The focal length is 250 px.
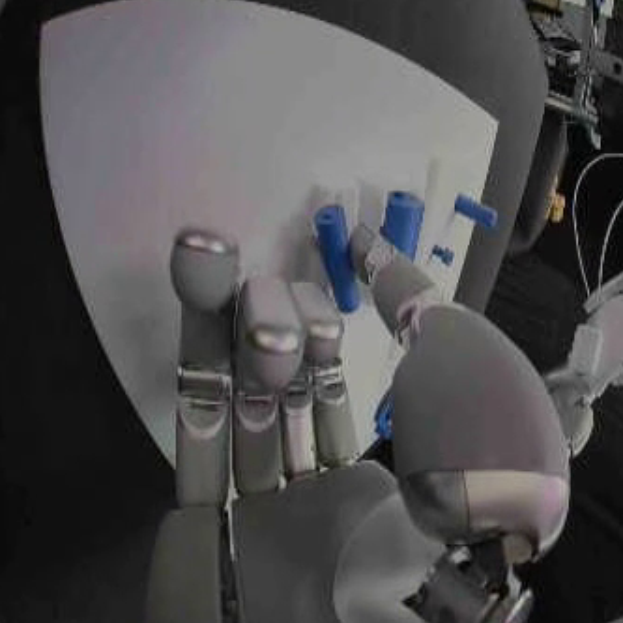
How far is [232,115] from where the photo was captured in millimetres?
90

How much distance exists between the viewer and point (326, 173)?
12.9 centimetres

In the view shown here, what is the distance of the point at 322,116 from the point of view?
4.43 inches

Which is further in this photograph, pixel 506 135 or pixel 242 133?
pixel 506 135

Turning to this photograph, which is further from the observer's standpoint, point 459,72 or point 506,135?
point 506,135

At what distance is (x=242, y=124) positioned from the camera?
94 mm

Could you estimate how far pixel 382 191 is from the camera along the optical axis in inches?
6.23

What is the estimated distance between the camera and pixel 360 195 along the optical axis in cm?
14.9

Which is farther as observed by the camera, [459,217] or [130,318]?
[459,217]

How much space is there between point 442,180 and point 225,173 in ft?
0.599

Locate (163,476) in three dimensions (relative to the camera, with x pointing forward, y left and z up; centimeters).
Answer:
(14.2, 10.2, -8.5)

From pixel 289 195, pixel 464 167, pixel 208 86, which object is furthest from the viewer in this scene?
pixel 464 167

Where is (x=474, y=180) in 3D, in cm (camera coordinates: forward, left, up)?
(23.9, -18.4, 12.6)

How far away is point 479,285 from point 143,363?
1.899 feet

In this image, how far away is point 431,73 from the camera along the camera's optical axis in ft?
0.448

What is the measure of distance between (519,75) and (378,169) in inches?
12.97

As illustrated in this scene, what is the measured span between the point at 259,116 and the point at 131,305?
3.29 inches

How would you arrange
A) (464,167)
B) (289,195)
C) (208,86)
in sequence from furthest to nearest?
(464,167)
(289,195)
(208,86)

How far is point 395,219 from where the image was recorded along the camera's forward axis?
0.138m

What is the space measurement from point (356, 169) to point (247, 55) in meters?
0.079

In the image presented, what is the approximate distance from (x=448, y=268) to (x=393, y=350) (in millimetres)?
110

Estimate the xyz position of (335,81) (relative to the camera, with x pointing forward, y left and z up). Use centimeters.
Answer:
(10.6, -0.8, 9.2)

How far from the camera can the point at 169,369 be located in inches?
4.73
